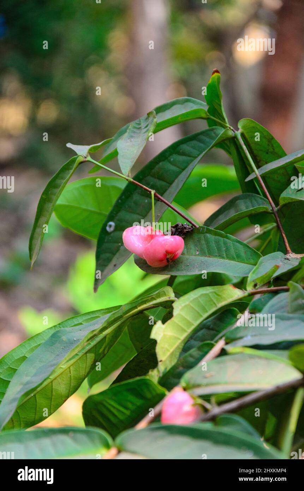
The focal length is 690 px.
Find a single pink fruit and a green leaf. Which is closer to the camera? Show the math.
Single pink fruit: pixel (138, 238), depth ≈ 67.1 cm
Green leaf: pixel (193, 443), depth ≈ 47.5 cm
Comparison: 47.5 < 67.1
Answer: green leaf
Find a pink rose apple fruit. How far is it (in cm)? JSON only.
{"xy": [179, 409], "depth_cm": 50.2}
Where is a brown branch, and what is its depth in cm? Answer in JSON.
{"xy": [264, 190], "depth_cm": 67.7}
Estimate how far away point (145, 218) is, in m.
0.712
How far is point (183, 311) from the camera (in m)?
0.581
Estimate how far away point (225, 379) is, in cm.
49.9
